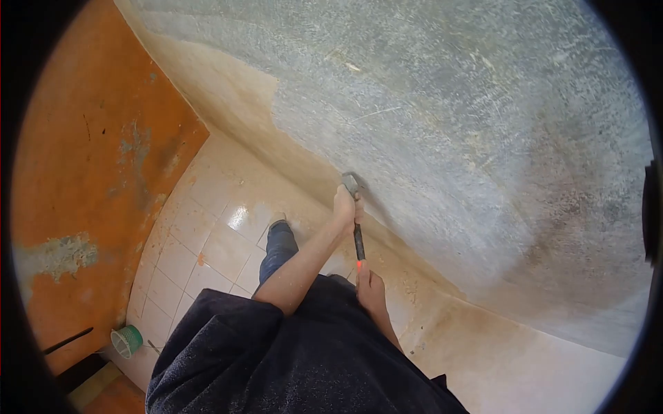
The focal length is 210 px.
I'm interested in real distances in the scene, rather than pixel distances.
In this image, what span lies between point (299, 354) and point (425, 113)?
0.284 meters

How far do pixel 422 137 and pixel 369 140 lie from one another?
0.102 m

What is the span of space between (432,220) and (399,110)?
0.291m

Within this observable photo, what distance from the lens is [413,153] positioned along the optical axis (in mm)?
261

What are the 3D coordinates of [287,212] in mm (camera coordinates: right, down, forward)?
(-301, -7, 1322)

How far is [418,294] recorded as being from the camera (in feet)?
4.894

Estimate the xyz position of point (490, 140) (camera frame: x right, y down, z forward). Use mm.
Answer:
(141, -67, 147)

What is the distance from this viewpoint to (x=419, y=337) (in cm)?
128.0

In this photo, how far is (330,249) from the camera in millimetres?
427

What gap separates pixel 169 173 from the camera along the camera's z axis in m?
1.107

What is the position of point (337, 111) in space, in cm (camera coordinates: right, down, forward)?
(0.4, -14.7, 28.2)

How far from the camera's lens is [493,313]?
87.5cm

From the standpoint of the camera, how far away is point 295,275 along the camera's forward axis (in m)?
0.366

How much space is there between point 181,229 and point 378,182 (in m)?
1.446

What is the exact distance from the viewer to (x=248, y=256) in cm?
129.8

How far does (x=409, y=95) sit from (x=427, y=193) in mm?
203

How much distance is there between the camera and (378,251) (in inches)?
56.33

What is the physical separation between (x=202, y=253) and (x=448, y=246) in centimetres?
144.6
